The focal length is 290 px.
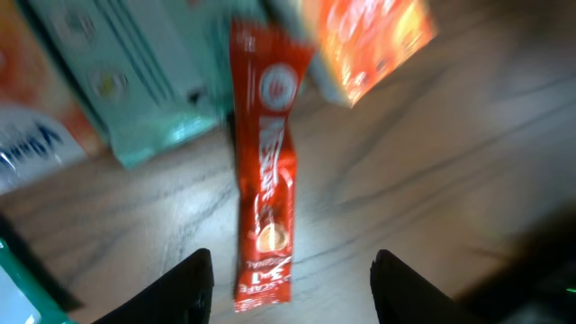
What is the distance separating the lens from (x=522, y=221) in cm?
24.1

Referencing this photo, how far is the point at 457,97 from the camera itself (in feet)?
0.589

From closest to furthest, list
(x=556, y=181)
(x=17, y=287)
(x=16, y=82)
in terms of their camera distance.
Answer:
(x=16, y=82) < (x=17, y=287) < (x=556, y=181)

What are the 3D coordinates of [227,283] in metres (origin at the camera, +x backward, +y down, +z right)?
(-0.168, 0.070, -0.036)

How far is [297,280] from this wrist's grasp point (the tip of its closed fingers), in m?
0.097

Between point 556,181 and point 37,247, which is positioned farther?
point 556,181

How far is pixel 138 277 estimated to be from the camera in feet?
0.492

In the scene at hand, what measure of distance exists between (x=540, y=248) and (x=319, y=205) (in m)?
0.234

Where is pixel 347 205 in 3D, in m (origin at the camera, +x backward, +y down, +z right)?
(-0.178, 0.026, 0.035)

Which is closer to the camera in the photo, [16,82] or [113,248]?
[16,82]

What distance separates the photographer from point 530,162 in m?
0.220

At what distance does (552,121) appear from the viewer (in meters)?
0.214

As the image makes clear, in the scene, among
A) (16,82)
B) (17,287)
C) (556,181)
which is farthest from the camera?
(556,181)

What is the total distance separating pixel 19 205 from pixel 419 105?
205mm

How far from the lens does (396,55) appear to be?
12.5cm

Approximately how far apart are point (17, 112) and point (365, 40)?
0.405 feet

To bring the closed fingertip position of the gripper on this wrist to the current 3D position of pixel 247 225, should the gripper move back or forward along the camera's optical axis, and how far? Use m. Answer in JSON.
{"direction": "forward", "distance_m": 0.057}

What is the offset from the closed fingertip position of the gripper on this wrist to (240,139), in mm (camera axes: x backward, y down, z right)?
(-37, -44, -21)

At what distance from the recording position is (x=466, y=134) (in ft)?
0.627

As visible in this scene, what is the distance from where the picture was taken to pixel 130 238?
5.61 inches

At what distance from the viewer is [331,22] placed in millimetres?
111

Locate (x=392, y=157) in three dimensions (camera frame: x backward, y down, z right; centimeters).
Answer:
(-17.8, -0.3, 6.2)

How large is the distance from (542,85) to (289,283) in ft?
0.710

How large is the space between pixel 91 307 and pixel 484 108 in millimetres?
256

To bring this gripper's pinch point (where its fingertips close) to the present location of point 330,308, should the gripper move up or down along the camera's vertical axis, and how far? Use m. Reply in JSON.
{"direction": "down", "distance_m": 0.067}

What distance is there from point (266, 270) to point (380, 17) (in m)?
0.136

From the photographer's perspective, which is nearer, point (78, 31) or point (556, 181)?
point (78, 31)
